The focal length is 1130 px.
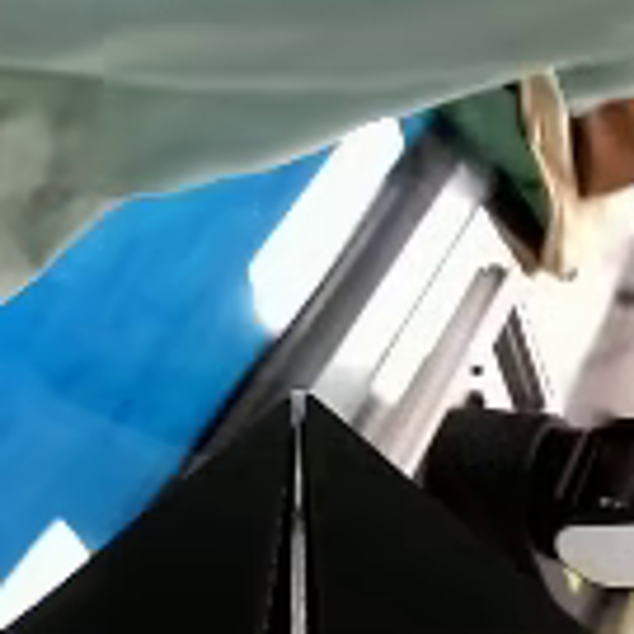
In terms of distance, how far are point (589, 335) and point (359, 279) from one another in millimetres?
398

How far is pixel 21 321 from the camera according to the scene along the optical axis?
49.1 cm

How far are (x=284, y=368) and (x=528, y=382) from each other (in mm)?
305

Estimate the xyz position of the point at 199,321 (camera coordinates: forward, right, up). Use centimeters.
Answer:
(59.3, -6.2, -0.2)

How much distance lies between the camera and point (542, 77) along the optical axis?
807mm

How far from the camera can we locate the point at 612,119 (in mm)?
833

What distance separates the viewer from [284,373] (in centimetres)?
65.5

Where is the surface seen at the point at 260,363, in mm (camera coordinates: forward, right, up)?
(642, -32, -27)

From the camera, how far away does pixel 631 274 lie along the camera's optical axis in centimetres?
114.0

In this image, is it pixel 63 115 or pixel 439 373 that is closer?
pixel 63 115

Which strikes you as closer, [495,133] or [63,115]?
[63,115]

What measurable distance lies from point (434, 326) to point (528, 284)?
5.56 inches

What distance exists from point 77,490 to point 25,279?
10.9cm

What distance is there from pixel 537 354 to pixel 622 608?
271 mm

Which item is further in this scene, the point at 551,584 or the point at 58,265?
the point at 551,584

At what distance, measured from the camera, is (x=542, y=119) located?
832 mm

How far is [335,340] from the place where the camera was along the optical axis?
68.6 centimetres

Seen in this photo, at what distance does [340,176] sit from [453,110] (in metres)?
0.126

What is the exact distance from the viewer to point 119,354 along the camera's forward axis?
54.5 cm

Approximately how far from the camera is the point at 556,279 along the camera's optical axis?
3.118ft

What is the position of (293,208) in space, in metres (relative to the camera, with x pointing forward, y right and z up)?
(0.654, -0.014, 0.063)
